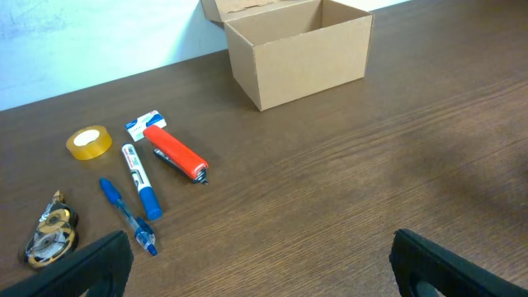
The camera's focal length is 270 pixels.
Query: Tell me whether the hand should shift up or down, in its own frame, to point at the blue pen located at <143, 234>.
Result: In the tool frame, the vertical direction toward the blue pen located at <143, 234> is down.
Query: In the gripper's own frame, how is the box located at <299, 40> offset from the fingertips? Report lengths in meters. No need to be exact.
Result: In the end effector's own frame, reaching the box located at <299, 40> takes a move of 0.05 meters right, 0.05 meters up and 0.32 meters forward.
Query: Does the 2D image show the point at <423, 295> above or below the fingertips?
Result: The point at <423, 295> appears below the fingertips in the 2D image.
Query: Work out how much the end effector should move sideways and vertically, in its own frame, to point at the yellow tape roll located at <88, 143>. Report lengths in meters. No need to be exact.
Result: Move the gripper 0.24 meters left and 0.08 meters down.
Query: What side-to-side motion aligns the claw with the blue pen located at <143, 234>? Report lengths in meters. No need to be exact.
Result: Approximately 0.12 meters left.
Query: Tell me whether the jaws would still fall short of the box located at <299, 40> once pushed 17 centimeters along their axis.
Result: yes
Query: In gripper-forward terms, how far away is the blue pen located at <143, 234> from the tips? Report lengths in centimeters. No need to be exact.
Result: 13 centimeters or so.
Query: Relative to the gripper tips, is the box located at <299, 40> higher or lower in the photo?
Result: The box located at <299, 40> is higher in the photo.
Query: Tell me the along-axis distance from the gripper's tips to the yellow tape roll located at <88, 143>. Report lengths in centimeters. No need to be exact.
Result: Around 26 centimeters to go.
